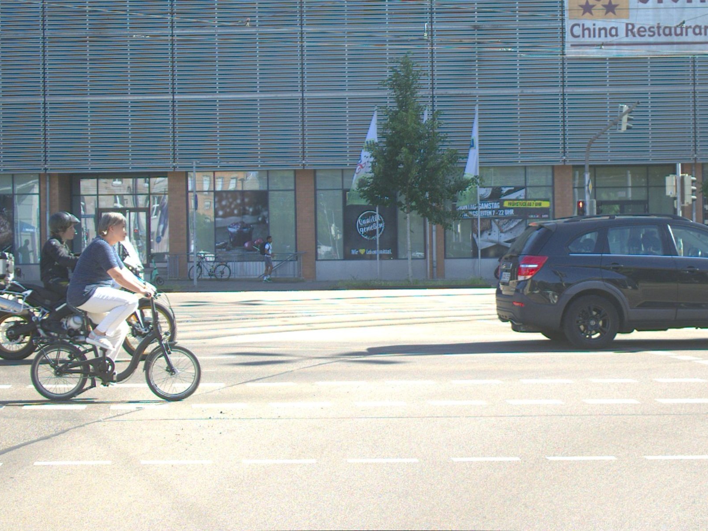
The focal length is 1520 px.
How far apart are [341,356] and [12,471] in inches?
336

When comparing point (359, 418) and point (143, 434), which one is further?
point (359, 418)

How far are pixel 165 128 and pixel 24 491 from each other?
179 ft

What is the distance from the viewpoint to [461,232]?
63.0 metres

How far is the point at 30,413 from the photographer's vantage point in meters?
12.8

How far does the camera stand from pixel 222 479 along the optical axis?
9.49m

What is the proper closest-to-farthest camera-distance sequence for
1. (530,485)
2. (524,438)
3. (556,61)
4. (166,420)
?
(530,485), (524,438), (166,420), (556,61)

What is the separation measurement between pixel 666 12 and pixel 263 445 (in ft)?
176

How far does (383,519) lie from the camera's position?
829cm

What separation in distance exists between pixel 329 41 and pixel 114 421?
51387mm

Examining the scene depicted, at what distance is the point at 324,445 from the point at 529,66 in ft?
172

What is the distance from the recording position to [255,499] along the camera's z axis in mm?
8848

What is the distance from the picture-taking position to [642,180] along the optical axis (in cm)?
6468

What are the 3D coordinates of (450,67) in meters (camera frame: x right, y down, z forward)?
(3.96, -8.11, 62.24)

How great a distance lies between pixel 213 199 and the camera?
184 feet

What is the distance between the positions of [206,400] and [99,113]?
1998 inches

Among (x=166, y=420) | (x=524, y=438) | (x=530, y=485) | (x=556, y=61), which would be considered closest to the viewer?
(x=530, y=485)

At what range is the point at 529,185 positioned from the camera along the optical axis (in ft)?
206

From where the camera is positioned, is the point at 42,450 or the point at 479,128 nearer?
the point at 42,450

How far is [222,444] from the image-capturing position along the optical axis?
10977 mm

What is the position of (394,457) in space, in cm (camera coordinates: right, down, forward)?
(28, 132, 1051)

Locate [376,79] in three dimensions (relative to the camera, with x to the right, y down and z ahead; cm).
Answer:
(94, -762, 6258)

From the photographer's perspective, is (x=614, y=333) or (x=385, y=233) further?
(x=385, y=233)
